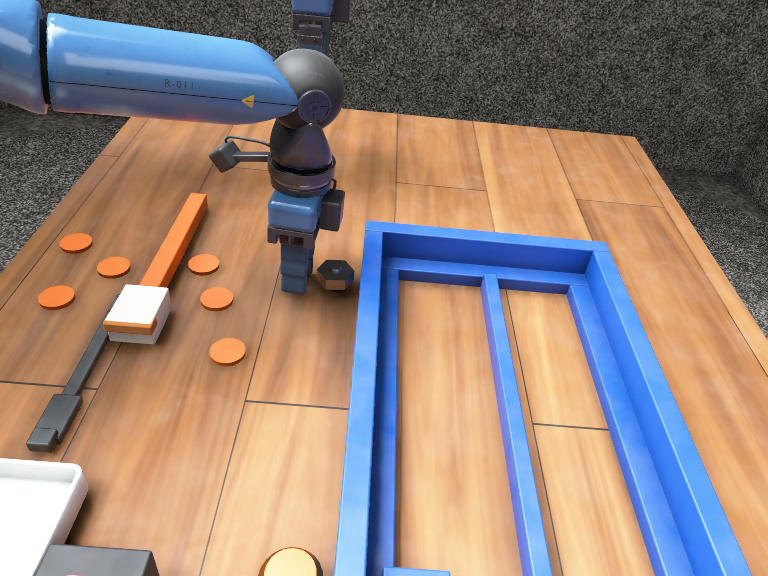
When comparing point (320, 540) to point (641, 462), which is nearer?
point (320, 540)

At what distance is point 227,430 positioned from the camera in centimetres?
55.8

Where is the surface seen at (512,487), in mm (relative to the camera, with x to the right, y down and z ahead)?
(111, 173, 527)

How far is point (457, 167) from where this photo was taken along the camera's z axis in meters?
0.989

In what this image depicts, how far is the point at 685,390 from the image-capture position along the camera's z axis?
25.54 inches

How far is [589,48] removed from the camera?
250.2 cm

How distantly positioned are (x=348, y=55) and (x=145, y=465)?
7.599 feet

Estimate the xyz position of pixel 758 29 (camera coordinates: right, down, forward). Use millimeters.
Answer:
(1499, -1035, 2437)

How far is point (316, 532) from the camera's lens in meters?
0.490

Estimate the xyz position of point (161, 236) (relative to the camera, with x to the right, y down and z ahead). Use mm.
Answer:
(-283, -66, 775)

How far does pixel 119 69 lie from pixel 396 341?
0.357 meters

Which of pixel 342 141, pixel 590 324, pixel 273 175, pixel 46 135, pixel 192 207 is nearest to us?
pixel 273 175

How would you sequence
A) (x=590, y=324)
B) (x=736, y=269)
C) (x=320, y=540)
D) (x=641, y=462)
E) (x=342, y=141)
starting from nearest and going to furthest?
(x=320, y=540) → (x=641, y=462) → (x=590, y=324) → (x=342, y=141) → (x=736, y=269)

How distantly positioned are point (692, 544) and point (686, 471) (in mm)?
56

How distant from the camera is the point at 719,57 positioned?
2.511 m

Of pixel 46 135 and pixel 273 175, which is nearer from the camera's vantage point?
pixel 273 175

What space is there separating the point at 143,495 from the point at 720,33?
2.764 meters

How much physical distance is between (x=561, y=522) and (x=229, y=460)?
0.953 feet

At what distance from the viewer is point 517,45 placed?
2502 millimetres

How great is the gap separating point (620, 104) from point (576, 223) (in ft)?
6.684

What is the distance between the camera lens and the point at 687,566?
0.477 meters

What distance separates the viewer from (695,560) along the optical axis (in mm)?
472

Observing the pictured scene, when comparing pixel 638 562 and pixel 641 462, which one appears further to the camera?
pixel 641 462
